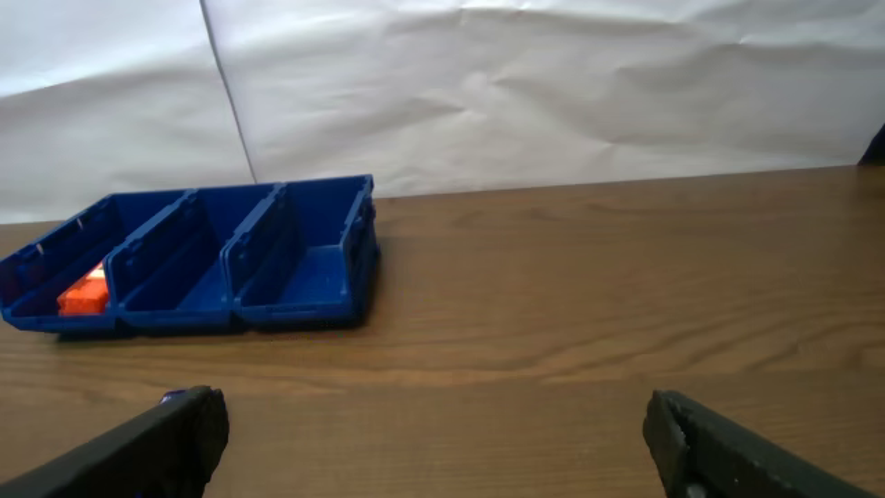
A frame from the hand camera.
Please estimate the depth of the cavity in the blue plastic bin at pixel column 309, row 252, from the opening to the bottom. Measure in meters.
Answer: 0.081 metres
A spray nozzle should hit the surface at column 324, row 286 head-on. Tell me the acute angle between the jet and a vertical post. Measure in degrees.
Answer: 1 deg
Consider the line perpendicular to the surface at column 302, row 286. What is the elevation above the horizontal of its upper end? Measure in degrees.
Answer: 89 deg
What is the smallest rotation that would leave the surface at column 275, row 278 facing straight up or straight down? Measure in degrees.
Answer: 88 deg
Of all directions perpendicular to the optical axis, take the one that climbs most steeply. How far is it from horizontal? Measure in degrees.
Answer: 60 deg
